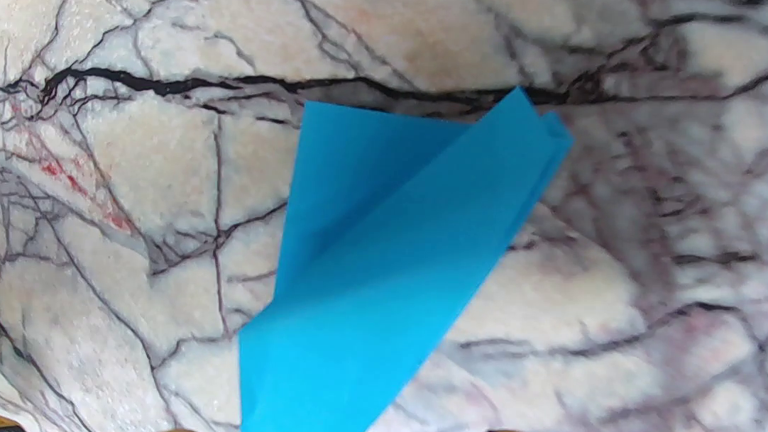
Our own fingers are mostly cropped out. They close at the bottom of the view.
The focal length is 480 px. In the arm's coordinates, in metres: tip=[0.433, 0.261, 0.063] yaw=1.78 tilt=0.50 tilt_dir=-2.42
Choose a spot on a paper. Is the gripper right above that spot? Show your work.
Paper: at (405, 209)
Going straight down, the gripper lands at: (403, 333)
Offset right in the picture: about 0.000 m
Offset up in the picture: about 0.039 m
Picture right, in the arm's axes = (cos(yaw), sin(yaw)) = (cos(1.78), sin(1.78)) = (-0.208, 0.978)
Picture up, in the arm's axes = (-sin(yaw), cos(yaw)) = (-0.978, -0.208)
Move = offset right * picture right + offset up * picture up = 0.000 * (-0.208, 0.978) + 0.039 * (-0.978, -0.208) = (-0.038, -0.008) m
Goal = tip + move = (0.433, 0.261) + (-0.038, -0.008) = (0.395, 0.253) m
Distance to move = sqrt((-0.038)^2 + (-0.008)^2) = 0.039 m
Lined up (within 0.02 m)? 0.039 >= 0.02, so no
